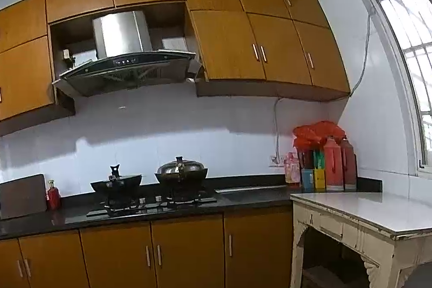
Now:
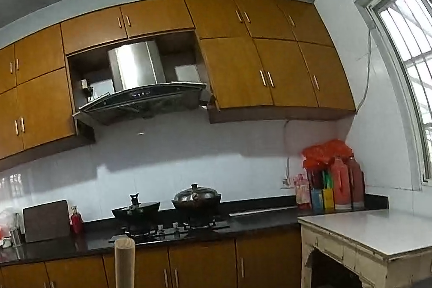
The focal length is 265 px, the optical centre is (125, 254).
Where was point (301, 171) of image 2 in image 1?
[291, 149]
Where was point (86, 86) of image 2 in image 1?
[68, 56]
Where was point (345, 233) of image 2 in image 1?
[345, 210]
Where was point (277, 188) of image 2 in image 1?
[266, 166]
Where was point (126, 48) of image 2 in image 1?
[112, 17]
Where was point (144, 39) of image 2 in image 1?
[132, 8]
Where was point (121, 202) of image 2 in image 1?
[101, 177]
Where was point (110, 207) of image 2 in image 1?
[89, 180]
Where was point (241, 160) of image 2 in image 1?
[228, 135]
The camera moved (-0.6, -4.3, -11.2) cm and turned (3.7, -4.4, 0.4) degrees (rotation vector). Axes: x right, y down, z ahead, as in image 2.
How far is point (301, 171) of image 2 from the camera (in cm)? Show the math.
In image 1: (291, 149)
Lens distortion: too large to triangulate
Depth ≈ 167.0 cm
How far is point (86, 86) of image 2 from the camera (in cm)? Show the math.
In image 1: (68, 56)
Lens distortion: too large to triangulate
Depth ≈ 174.2 cm
